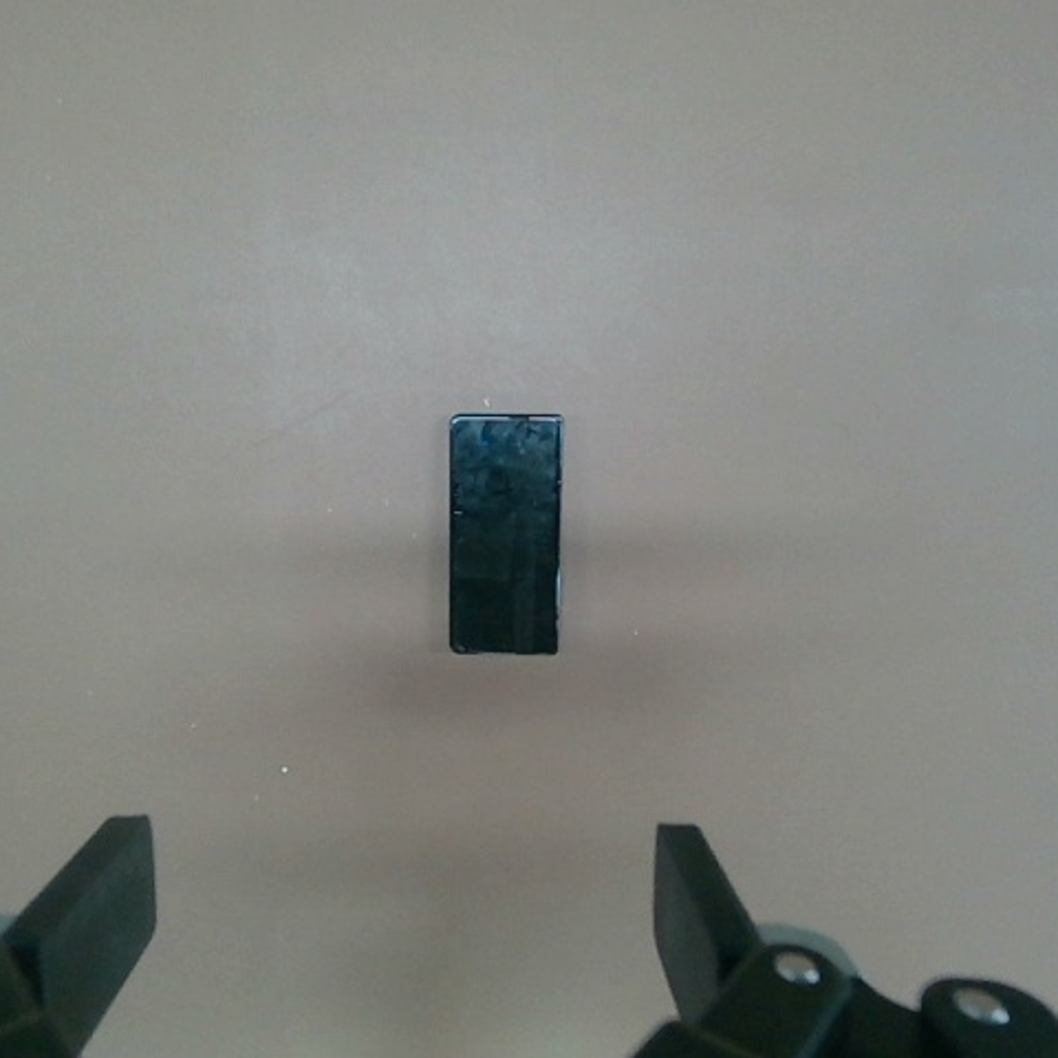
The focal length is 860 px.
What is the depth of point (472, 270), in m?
0.538
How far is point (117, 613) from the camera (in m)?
0.571
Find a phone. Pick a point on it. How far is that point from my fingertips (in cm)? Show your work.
Where the fingertips would meet: pixel (412, 842), depth ≈ 16.4 cm
Phone: pixel (503, 457), depth ≈ 55.1 cm
Forward = object depth - fingertip depth = 55.1 - 16.4 = 38.7 cm
Right of the fingertips ≈ 3.3 cm
Down from the fingertips ≈ -10.8 cm
Total distance = √(forward² + right² + down²) = √(38.7² + 3.3² + (-10.8)²) = 40.3 cm
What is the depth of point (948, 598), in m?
0.568
